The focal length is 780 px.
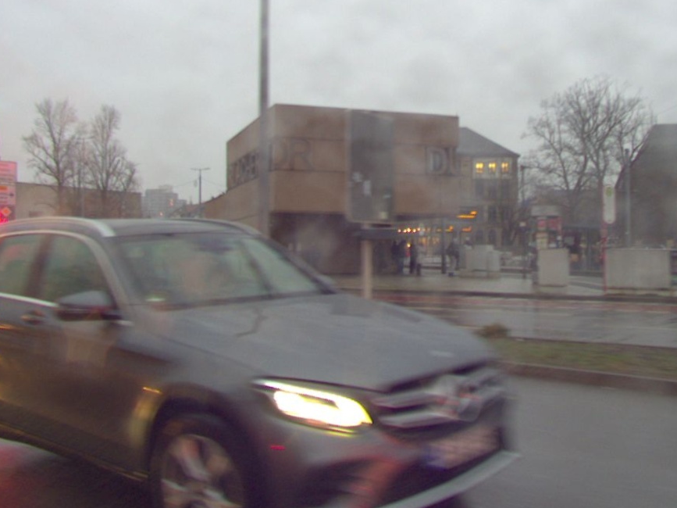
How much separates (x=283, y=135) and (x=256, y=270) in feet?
99.2

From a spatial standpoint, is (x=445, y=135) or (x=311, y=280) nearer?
(x=311, y=280)

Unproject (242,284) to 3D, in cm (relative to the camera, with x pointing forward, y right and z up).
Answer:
(566, -69, -21)

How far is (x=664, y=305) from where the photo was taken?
18581mm

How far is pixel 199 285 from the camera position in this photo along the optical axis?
5.52 metres

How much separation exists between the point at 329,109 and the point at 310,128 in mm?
1256

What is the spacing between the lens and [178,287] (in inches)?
210

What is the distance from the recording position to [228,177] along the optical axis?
45.9 metres

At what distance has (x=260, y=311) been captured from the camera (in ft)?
13.3

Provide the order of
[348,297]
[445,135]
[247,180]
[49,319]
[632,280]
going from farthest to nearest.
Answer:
[247,180] > [445,135] > [632,280] > [348,297] > [49,319]

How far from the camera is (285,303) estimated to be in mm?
4375

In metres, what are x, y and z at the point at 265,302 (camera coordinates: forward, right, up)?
(4.33, -0.39, -0.26)

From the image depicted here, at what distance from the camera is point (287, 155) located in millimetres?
34626

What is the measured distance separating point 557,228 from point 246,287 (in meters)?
24.1

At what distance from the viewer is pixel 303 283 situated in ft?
17.2

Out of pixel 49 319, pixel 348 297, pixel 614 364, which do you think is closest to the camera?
pixel 49 319

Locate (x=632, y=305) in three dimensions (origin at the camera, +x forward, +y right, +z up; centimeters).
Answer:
(2140, 817, -138)

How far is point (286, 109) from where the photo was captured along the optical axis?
114ft

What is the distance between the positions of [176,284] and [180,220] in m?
0.77

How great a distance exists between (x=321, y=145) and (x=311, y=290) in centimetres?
3027

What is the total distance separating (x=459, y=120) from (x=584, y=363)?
2959 centimetres

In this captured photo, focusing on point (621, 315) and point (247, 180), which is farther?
point (247, 180)

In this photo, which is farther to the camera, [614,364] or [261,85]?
[261,85]
